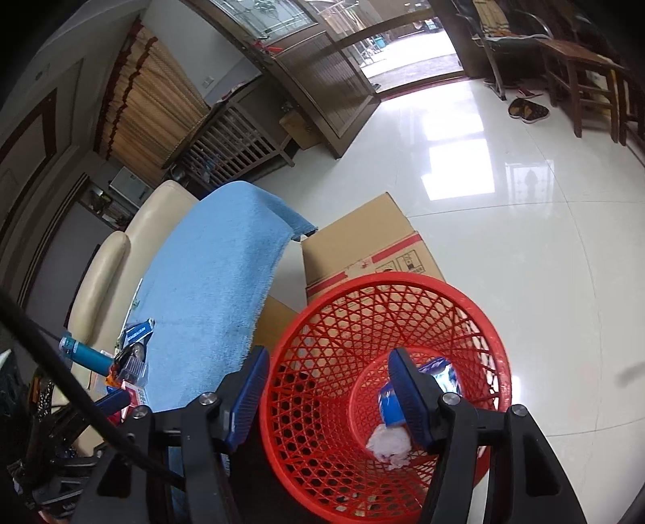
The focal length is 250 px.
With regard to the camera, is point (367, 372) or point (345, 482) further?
point (367, 372)

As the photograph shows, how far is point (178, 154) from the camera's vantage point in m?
1.942

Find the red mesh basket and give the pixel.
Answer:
(387, 278)

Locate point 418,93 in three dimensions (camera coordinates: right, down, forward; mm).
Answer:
(798, -1650, 1560)

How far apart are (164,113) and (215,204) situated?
10.266 feet

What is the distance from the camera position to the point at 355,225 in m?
0.481

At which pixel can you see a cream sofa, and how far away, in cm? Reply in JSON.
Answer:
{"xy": [121, 250], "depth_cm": 76.5}

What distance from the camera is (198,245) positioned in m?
0.482

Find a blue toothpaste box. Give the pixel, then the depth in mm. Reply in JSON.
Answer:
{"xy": [444, 373], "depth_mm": 229}

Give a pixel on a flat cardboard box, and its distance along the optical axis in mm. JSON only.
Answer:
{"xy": [363, 246], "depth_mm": 450}

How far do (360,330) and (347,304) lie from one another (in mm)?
48

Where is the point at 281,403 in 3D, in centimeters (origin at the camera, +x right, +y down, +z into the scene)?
(-5.0, 13.3, 25.0)

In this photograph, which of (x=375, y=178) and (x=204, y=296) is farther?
(x=375, y=178)

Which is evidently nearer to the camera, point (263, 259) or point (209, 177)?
point (263, 259)

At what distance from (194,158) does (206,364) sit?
8.614ft

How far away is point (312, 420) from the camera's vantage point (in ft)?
0.878

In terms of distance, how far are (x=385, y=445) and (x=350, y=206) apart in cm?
117.9

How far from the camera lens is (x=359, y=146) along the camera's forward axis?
1.548 meters

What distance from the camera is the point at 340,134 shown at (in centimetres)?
154.3

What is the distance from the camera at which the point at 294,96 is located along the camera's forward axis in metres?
1.201

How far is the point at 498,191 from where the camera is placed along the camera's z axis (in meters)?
0.779

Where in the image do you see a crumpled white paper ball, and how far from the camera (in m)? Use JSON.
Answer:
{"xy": [389, 443], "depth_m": 0.227}
